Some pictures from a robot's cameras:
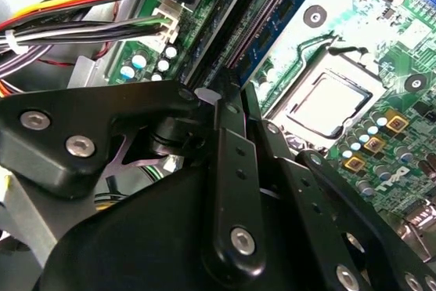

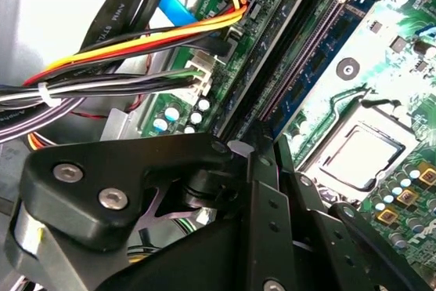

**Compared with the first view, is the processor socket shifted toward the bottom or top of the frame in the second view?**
bottom

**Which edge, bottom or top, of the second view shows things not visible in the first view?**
top

